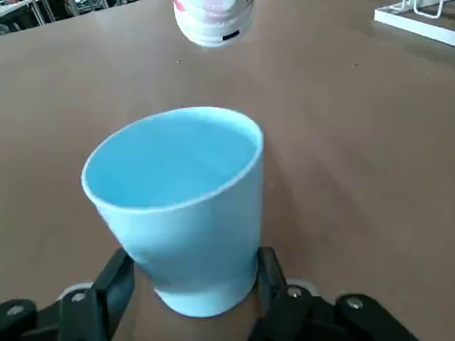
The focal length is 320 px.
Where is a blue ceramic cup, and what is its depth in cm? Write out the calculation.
Location: (173, 182)
Endpoints: (169, 306), (173, 111)
Span in the image = √((173 - 169)² + (306 - 111)²) = 195 px
Actual span ≈ 10.2 cm
Distance = focal length × actual span / span in the image = 320 × 10.2 / 195 = 16.7 cm
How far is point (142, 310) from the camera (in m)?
0.165
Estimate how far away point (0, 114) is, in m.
0.448
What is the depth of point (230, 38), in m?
0.205
